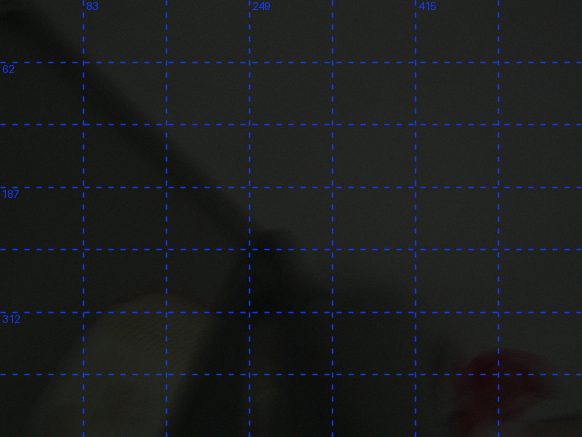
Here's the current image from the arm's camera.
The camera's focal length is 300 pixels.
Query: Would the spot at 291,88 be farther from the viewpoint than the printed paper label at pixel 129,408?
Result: yes
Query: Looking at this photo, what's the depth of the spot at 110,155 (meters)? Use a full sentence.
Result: From the lens, the spot at 110,155 is about 0.585 m away.
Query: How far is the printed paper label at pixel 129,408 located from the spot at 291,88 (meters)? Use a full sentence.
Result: The distance from the printed paper label at pixel 129,408 to the spot at 291,88 is 0.635 m.
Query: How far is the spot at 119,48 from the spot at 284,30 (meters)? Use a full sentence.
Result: Taking depth into account, the spot at 119,48 and the spot at 284,30 are 0.326 m apart.
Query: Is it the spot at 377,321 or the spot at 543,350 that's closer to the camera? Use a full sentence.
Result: Between the spot at 377,321 and the spot at 543,350, the one that comes first in depth is the spot at 377,321.
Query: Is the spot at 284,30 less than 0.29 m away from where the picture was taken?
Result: no
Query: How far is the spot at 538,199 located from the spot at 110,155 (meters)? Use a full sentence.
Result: The Euclidean distance from the spot at 538,199 to the spot at 110,155 measures 0.931 m.
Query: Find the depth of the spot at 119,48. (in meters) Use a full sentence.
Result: Relative to the camera, the spot at 119,48 sits at a depth of 0.551 m.
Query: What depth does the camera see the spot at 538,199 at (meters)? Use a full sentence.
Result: The scene depth at the spot at 538,199 is 0.679 m.
